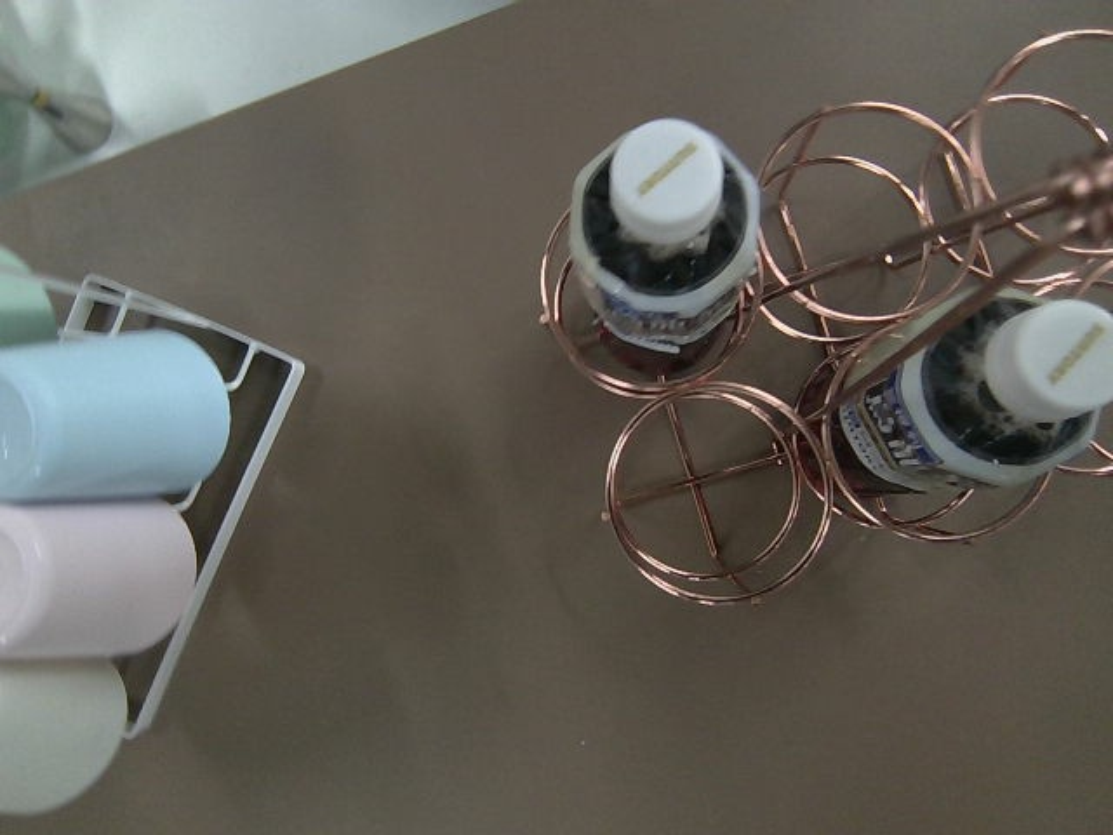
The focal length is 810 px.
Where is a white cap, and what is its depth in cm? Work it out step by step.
Pixel: (666, 166)
Edge pixels: (666, 119), (666, 244)
Apparent span = 244 - 119 = 125 px
Actual span ~ 3.3 cm
Depth = focal length * actual span / apparent span = 810 * 3.3 / 125 = 21.4 cm
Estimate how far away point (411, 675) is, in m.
0.433
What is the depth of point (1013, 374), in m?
0.216
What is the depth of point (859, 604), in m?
0.416
